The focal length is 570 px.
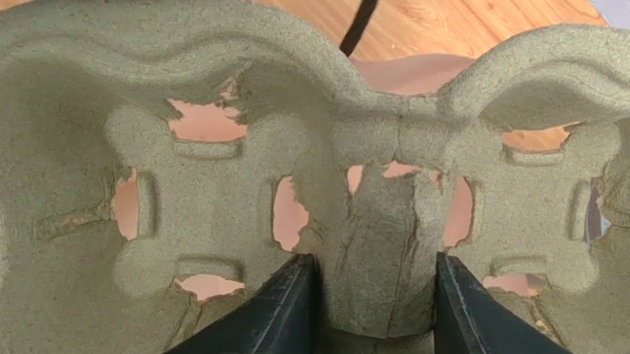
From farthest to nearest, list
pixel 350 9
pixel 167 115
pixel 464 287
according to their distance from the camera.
1. pixel 350 9
2. pixel 167 115
3. pixel 464 287

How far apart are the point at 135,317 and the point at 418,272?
0.088m

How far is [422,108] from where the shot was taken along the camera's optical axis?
0.383 feet

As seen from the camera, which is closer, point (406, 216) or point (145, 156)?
point (406, 216)

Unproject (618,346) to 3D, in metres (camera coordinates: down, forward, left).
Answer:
(0.049, 0.154, -0.088)

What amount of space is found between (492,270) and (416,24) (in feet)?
1.214

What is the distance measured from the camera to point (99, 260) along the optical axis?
16.4 cm

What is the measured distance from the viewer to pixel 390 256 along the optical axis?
11.9 cm

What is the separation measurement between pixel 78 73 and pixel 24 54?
0.011m

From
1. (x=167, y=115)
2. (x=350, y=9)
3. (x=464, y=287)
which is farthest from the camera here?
(x=350, y=9)

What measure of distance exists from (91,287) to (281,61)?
88mm

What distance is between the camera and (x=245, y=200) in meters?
0.163

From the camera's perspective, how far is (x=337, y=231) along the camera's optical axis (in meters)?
0.125

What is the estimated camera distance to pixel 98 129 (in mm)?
153

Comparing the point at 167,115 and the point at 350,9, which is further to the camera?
the point at 350,9

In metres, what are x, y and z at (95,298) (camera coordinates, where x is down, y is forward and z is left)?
(0.034, 0.162, 0.060)

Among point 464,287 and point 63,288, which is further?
point 63,288

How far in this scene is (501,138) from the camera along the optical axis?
0.154m

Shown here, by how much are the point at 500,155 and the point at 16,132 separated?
122 millimetres

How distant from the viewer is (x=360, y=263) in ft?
0.397

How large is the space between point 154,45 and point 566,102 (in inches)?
3.63

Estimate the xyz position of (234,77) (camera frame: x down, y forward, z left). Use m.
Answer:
(-0.022, 0.128, 0.017)

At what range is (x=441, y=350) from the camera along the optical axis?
4.34 inches
